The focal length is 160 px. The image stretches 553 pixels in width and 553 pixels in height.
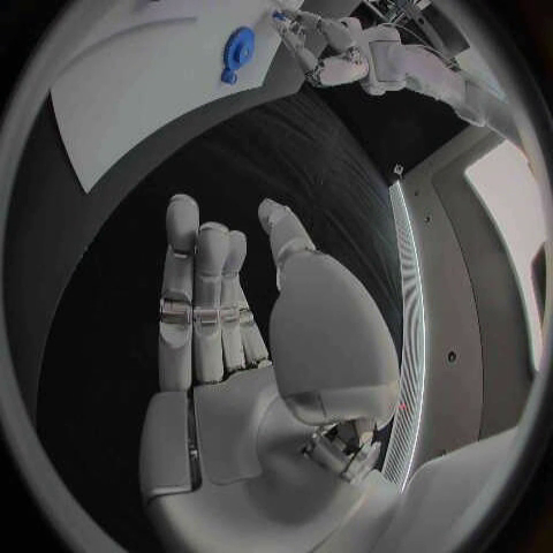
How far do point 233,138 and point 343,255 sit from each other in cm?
92.5

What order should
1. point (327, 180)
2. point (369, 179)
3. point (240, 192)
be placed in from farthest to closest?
point (369, 179) > point (327, 180) > point (240, 192)

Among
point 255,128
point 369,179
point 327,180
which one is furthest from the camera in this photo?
point 369,179

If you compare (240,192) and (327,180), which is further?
(327,180)

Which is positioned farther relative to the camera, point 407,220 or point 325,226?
point 407,220

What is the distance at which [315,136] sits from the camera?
1220mm

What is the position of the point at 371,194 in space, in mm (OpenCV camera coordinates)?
(1201, -788, 1536)

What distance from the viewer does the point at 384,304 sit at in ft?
3.633

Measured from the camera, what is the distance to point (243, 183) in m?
0.735

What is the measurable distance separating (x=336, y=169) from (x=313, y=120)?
1.967ft

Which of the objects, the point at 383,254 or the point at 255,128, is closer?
the point at 255,128

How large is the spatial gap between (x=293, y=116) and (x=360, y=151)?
3.983 feet

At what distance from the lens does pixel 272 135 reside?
36.84 inches

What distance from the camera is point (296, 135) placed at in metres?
1.077

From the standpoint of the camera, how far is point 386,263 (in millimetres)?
1309

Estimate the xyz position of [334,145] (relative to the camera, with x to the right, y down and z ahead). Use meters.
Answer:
(0.683, -1.134, 1.374)

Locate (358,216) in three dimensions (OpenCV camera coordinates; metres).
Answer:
(0.781, -0.430, 1.219)

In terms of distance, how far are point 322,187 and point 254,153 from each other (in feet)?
1.760

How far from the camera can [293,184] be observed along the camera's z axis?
2.961 feet

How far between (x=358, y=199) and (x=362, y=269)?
2.081 ft

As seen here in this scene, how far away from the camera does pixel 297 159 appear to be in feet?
3.259

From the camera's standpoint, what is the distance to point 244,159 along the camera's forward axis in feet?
2.541

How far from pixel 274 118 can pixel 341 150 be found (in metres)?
0.887
